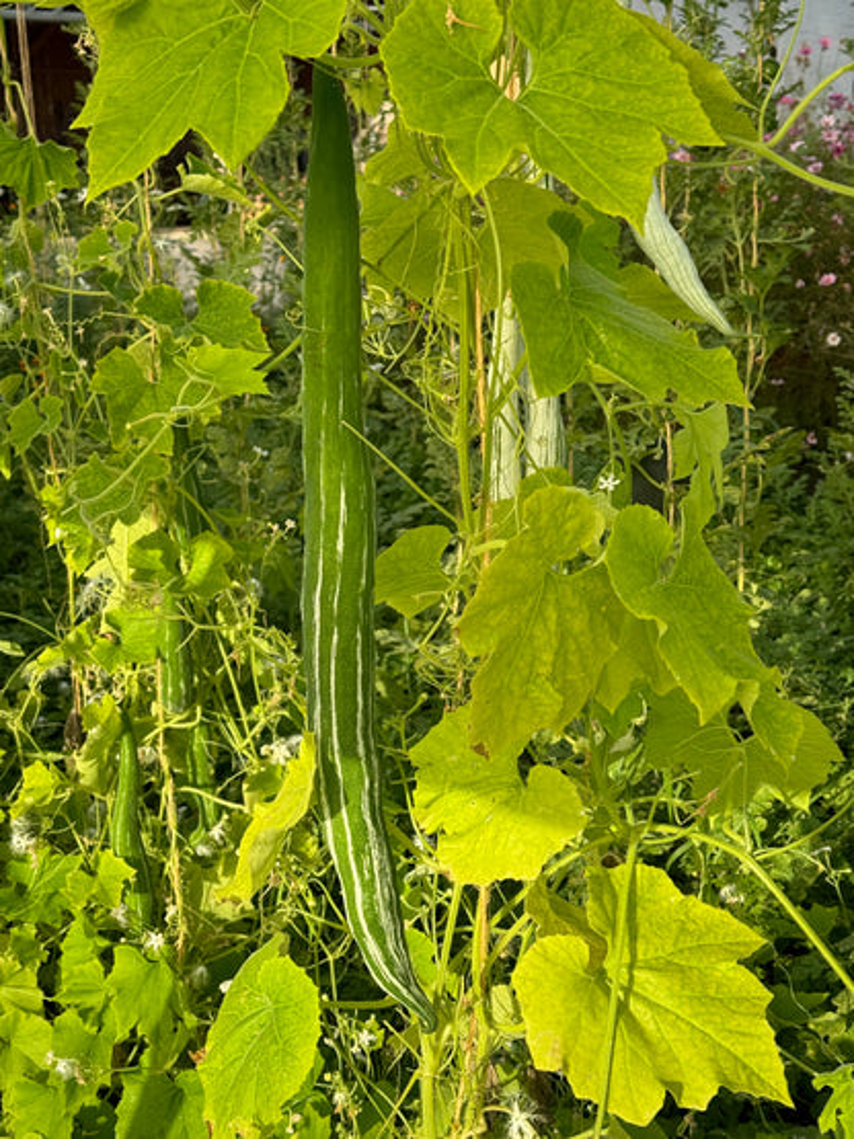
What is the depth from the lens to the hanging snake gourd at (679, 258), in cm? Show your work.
Opposite edges: (654, 183), (732, 335)
True size across the view: about 11.2 cm
Size in the image = sqrt((732 - 654)^2 + (335 - 183)^2) = 171 px
Focal length: about 1210 px
Depth = focal length * true size / size in the image = 1210 * 11.2 / 171 = 79.3 cm
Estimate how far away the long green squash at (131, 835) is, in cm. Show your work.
Opposite edges: (124, 715), (148, 929)
True size across the view: about 28.9 cm
Size in the image = sqrt((148 - 124)^2 + (929 - 715)^2) = 215 px
Depth = focal length * true size / size in the image = 1210 * 28.9 / 215 = 162.6 cm
